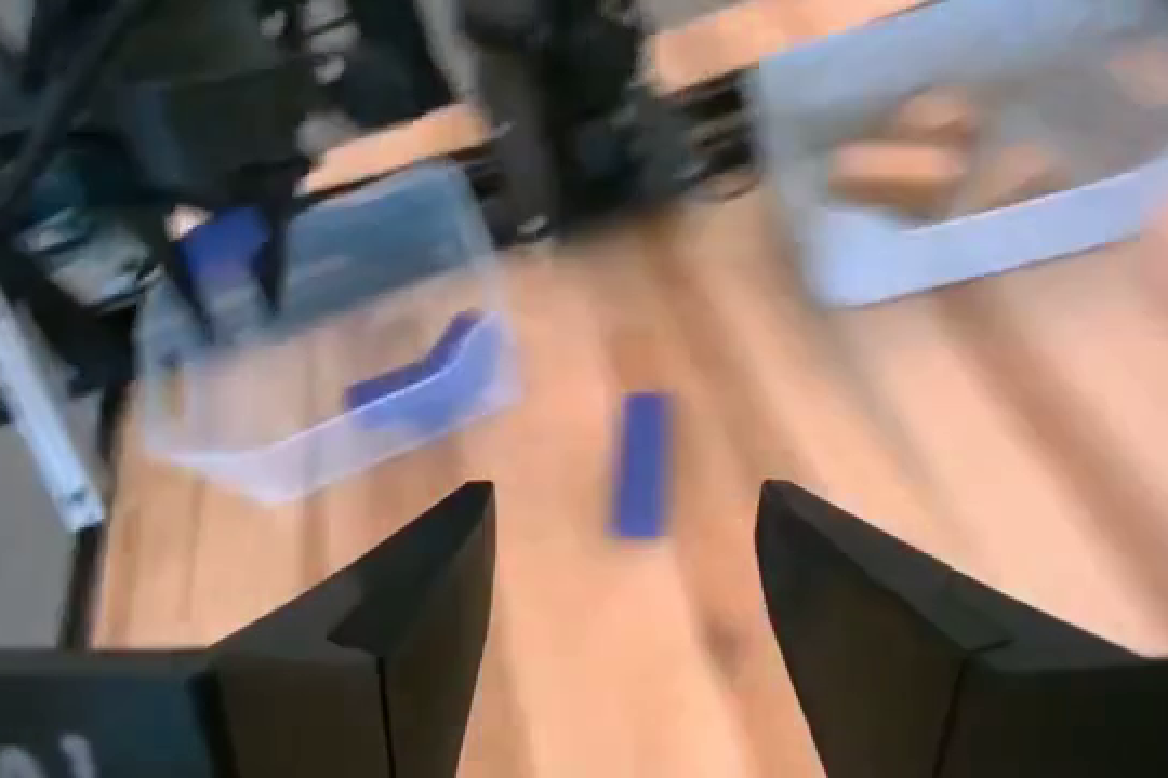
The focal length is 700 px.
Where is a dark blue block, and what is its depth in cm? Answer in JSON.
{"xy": [645, 435], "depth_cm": 36.2}
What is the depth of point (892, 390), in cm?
36.1
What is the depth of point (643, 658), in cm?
31.8
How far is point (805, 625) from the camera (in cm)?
8.8
